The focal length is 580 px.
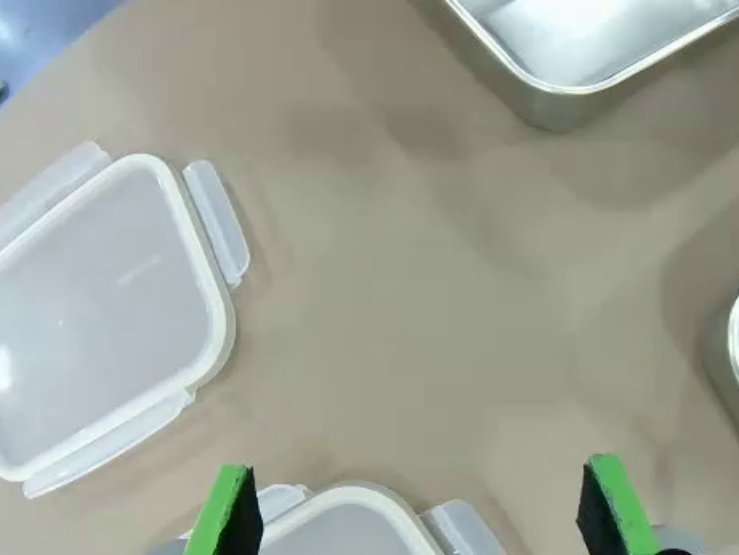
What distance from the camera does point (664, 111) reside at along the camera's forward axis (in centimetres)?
25.1

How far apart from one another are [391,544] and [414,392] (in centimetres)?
7.0

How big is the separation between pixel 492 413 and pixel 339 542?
9.2cm

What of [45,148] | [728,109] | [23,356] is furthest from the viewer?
[45,148]

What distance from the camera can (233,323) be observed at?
27.0 centimetres

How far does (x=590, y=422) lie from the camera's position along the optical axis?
0.233m

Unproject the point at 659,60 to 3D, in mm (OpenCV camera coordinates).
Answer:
(114, -90, 202)

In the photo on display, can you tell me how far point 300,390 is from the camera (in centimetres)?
26.0

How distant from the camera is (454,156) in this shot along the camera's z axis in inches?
10.47

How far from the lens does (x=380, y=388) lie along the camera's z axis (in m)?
0.253

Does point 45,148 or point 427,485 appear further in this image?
point 45,148

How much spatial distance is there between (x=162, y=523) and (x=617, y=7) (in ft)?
1.164

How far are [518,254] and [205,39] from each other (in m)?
0.211

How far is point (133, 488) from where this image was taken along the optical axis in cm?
26.8

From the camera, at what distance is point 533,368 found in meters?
0.242

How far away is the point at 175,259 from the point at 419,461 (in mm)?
152

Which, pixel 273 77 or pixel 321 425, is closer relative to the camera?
pixel 321 425

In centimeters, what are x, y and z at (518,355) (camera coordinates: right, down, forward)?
(6.4, 3.3, 24.4)

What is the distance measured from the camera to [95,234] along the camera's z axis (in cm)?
29.2

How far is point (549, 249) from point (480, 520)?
124 millimetres

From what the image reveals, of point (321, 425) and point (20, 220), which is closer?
point (321, 425)

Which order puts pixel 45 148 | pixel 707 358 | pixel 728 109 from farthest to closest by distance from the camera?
1. pixel 45 148
2. pixel 728 109
3. pixel 707 358

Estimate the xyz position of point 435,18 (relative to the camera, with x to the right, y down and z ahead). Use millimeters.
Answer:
(32, -135, 282)
